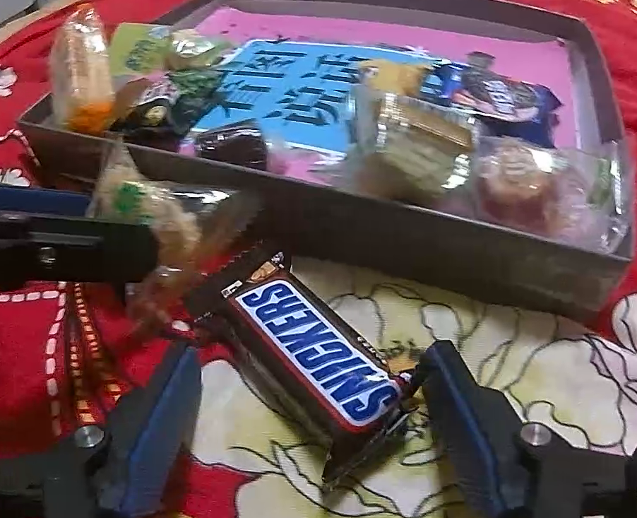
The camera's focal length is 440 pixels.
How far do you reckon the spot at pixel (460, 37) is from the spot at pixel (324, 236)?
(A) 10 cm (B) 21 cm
(B) 21 cm
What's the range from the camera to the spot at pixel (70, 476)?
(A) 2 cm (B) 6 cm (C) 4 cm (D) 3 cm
(B) 6 cm
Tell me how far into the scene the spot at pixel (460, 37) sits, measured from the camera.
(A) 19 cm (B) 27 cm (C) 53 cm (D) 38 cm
(B) 27 cm
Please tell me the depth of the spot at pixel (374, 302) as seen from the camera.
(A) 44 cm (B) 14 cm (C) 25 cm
(B) 14 cm
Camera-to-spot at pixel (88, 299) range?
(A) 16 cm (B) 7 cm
(A) 16 cm
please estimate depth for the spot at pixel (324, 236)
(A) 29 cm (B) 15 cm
(B) 15 cm
